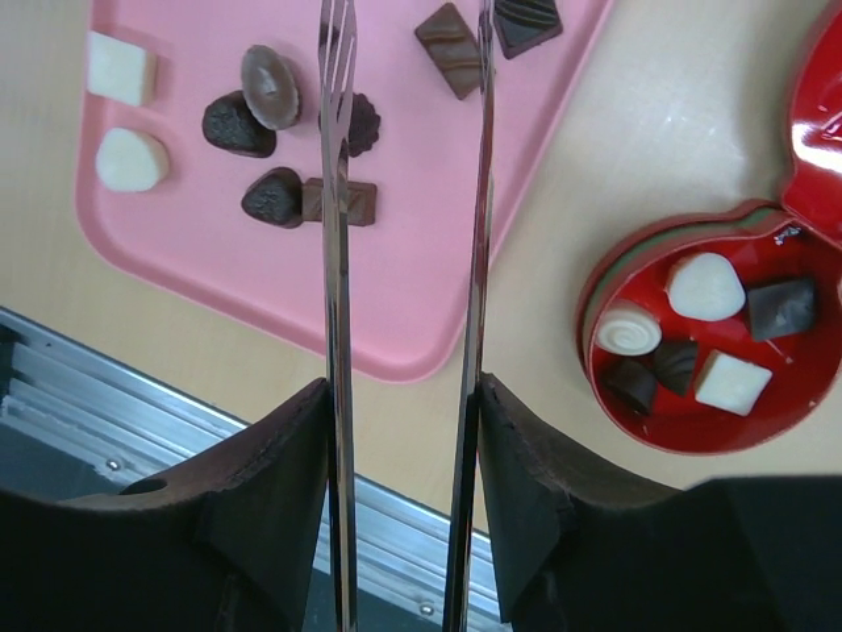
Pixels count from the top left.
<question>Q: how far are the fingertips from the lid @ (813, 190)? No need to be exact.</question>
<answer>19 centimeters</answer>
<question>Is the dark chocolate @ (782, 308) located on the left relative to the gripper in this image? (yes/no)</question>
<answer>No</answer>
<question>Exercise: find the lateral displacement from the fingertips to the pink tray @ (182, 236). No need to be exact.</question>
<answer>Left by 13 centimeters</answer>
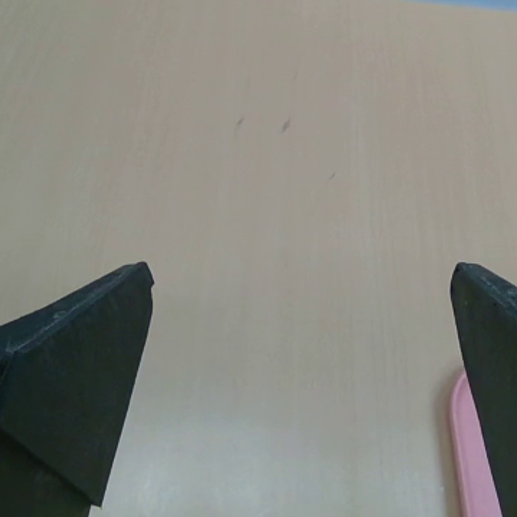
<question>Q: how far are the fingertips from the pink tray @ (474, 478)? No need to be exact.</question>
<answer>21 centimeters</answer>
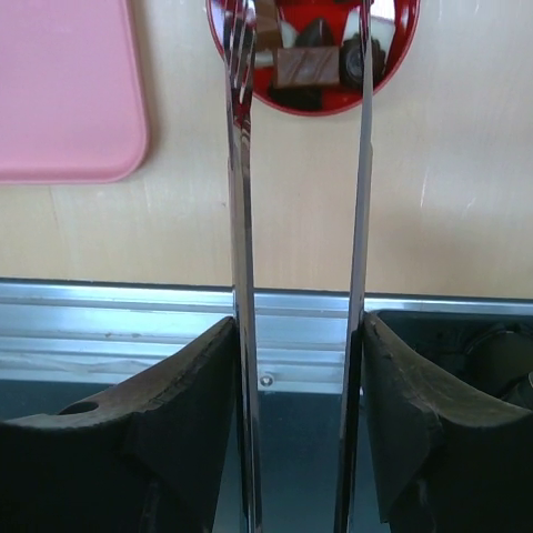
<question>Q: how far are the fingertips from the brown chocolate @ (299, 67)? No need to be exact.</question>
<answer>14 centimeters</answer>
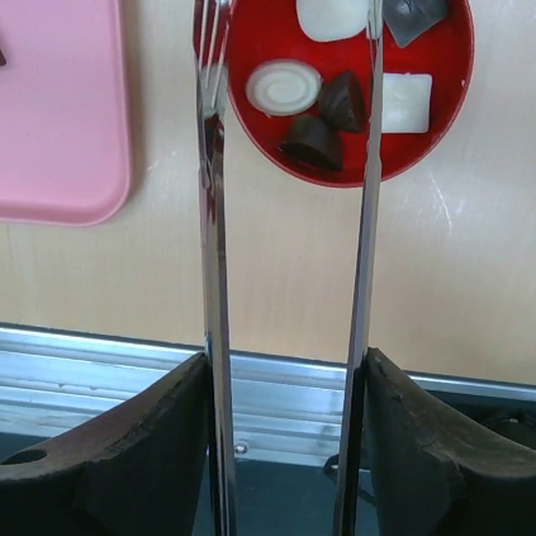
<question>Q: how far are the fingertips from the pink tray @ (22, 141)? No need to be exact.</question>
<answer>21 centimeters</answer>
